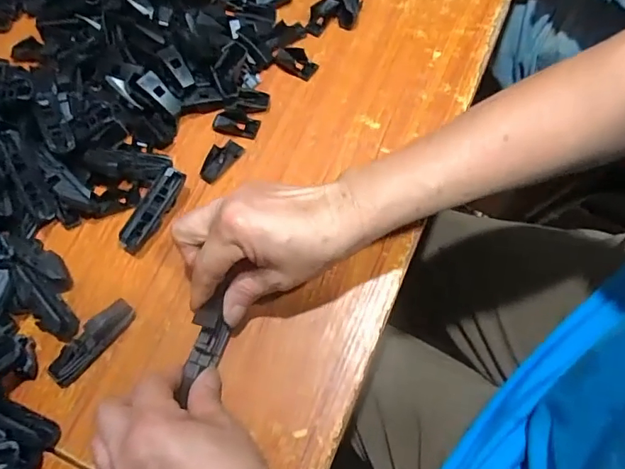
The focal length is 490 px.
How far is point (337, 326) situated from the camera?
1.170 ft

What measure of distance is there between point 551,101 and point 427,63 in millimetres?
163

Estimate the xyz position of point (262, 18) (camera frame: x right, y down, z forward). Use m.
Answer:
(-0.049, -0.210, 0.482)

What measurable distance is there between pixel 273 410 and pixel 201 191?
189mm

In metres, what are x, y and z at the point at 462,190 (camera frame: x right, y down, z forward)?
(0.095, -0.028, 0.311)

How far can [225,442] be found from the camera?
0.274 m

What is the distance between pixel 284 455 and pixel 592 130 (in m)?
0.284

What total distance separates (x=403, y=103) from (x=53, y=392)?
36.6 centimetres

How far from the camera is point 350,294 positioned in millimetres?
367

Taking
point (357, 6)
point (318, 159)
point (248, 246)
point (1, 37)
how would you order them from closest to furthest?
point (248, 246) → point (318, 159) → point (357, 6) → point (1, 37)

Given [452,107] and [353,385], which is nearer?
[353,385]

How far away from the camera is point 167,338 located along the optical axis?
14.60 inches

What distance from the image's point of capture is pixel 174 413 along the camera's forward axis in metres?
0.277

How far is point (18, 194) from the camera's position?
0.393 metres

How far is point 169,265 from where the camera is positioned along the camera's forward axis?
389 millimetres

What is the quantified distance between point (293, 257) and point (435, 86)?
22.5 cm

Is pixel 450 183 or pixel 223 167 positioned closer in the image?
pixel 450 183

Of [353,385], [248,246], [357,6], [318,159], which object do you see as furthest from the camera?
[357,6]

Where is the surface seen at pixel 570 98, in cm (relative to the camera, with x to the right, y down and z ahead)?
(15.5, -8.2, 30.0)

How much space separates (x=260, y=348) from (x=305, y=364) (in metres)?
0.036

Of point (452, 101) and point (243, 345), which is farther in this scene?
point (452, 101)

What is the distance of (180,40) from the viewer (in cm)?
43.4

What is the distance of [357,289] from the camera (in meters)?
0.368
